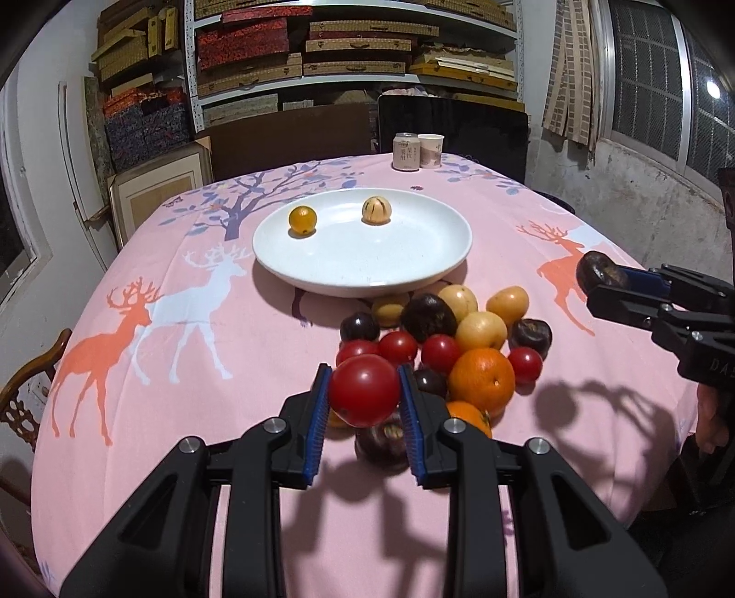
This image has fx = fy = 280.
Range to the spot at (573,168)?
116.7 centimetres.
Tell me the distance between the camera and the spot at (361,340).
20.3 centimetres.
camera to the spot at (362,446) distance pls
15.2 centimetres.
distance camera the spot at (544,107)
116.8 centimetres.
